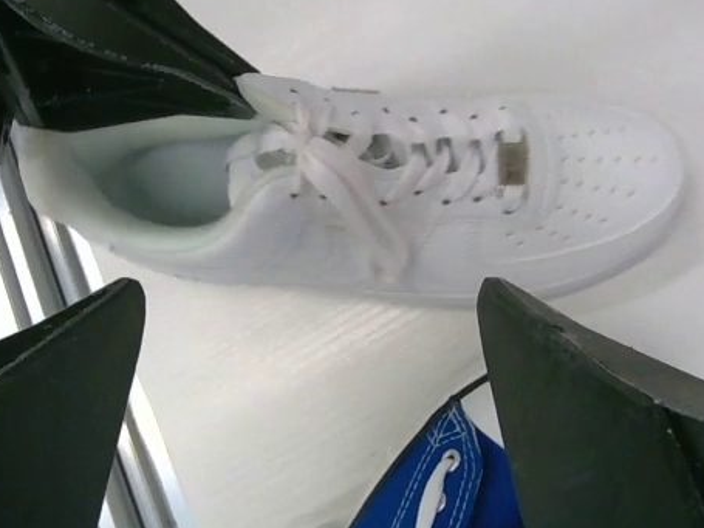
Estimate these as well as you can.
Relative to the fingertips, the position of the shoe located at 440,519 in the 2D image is lower.
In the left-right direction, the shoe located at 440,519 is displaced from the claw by 51 mm to the right.
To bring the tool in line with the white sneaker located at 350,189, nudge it right.
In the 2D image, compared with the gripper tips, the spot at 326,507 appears lower.
